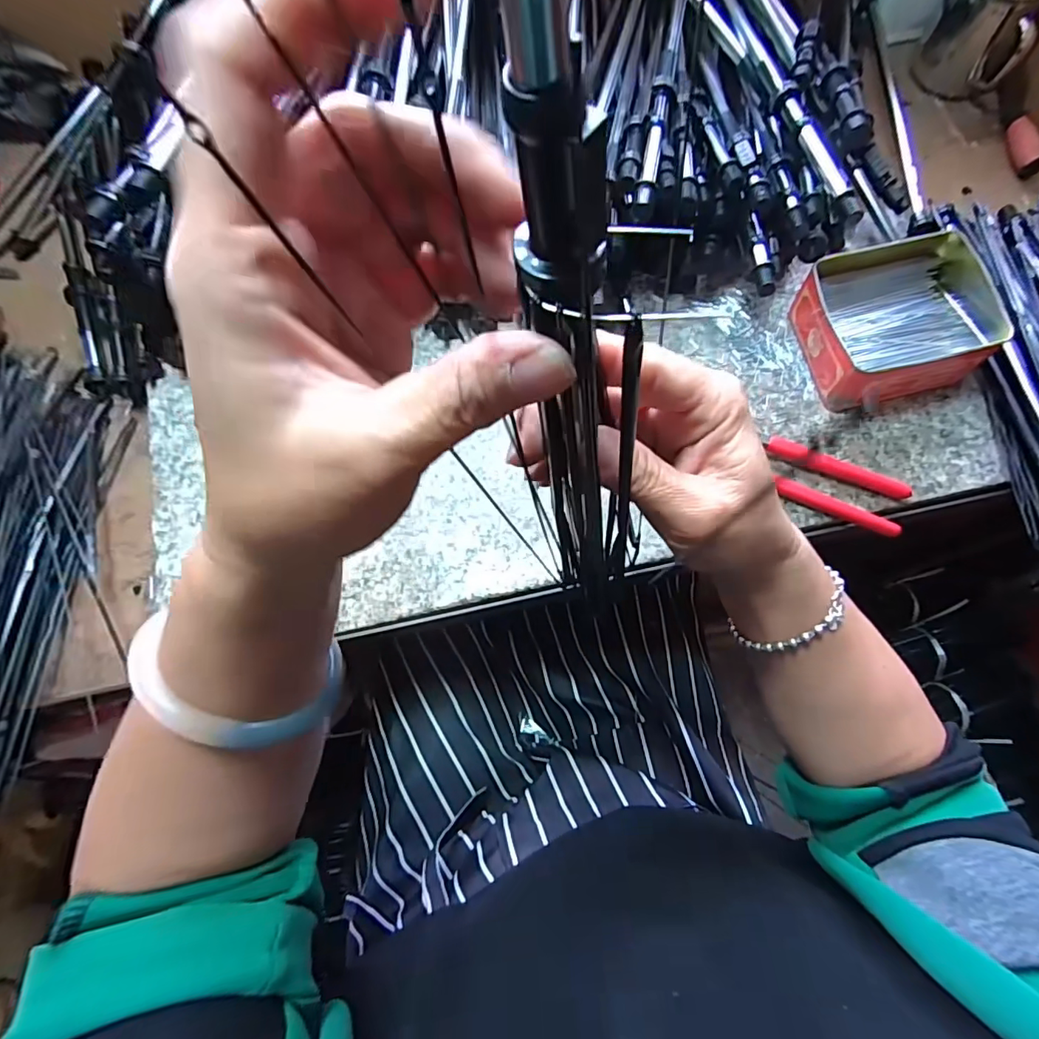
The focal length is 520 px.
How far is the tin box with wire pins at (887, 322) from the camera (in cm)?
38.3
